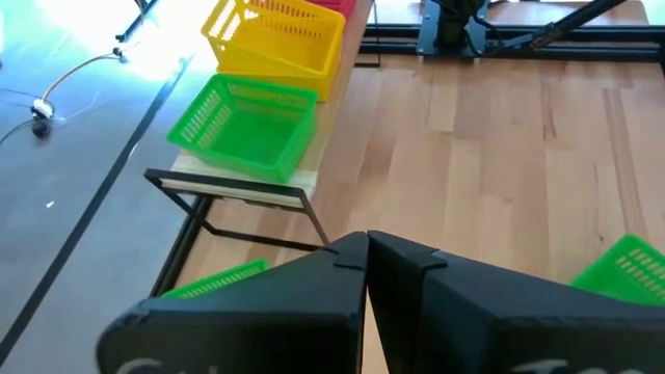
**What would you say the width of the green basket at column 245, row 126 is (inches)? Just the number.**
6.1

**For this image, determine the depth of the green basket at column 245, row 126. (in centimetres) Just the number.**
45.4

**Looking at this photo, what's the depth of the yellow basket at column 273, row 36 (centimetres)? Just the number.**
49.6

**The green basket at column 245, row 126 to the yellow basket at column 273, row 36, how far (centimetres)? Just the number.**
15.0

